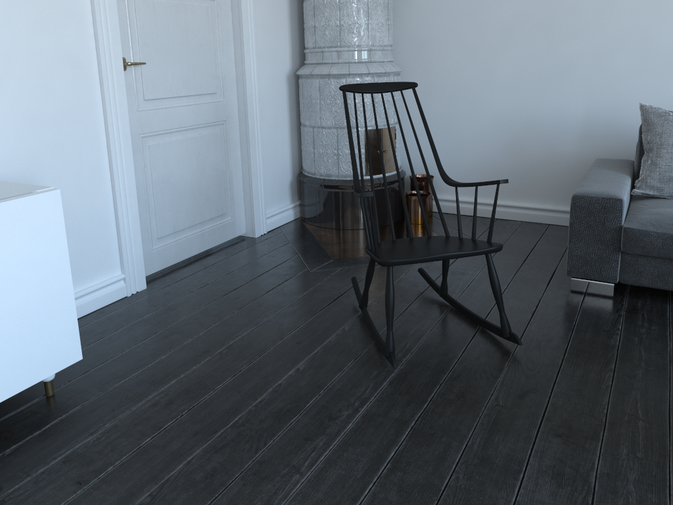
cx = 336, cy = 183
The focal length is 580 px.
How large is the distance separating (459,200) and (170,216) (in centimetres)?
203

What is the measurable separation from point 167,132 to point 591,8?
102 inches

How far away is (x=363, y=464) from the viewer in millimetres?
1635

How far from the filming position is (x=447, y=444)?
171 centimetres

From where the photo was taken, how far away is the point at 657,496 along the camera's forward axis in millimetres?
1487

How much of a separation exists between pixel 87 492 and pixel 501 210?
3102 mm

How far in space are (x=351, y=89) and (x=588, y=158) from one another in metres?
1.84

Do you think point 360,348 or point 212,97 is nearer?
point 360,348

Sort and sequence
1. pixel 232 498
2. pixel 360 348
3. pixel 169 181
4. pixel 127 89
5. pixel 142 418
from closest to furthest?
pixel 232 498 < pixel 142 418 < pixel 360 348 < pixel 127 89 < pixel 169 181

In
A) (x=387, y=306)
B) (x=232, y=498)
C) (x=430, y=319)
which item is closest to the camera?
(x=232, y=498)

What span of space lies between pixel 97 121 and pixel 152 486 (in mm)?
1665

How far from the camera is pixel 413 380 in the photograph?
6.73 ft

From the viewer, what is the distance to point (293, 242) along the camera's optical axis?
3641 millimetres

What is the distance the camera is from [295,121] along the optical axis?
13.5 ft

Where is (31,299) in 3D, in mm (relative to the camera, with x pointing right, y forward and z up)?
(-971, 1840, -369)

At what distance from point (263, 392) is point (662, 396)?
133 cm

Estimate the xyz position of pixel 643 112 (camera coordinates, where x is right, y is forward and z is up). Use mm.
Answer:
(1612, 3042, 372)

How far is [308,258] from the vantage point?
3.34m

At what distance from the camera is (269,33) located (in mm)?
3755

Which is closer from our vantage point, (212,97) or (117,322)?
(117,322)

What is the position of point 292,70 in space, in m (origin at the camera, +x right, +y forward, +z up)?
(-0.31, 4.01, 0.78)

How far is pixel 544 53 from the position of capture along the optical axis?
3679 millimetres

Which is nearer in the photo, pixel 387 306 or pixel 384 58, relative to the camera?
pixel 387 306
